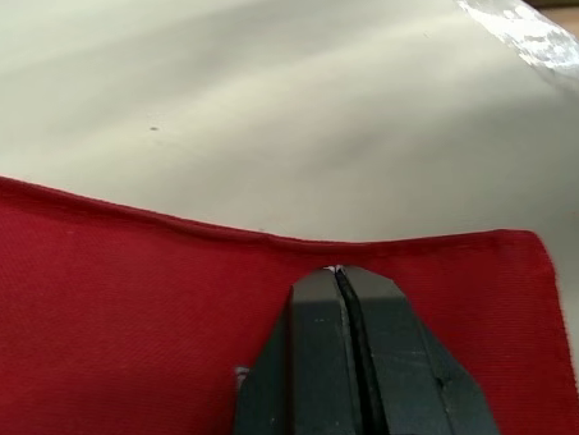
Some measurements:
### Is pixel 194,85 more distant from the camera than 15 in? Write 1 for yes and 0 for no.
0

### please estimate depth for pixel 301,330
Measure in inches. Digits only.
2.7

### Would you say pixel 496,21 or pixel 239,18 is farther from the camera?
pixel 239,18

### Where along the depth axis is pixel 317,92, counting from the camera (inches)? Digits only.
8.6

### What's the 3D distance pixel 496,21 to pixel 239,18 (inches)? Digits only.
5.3

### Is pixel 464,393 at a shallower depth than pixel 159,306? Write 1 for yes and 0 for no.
1

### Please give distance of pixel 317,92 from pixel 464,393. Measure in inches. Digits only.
6.8

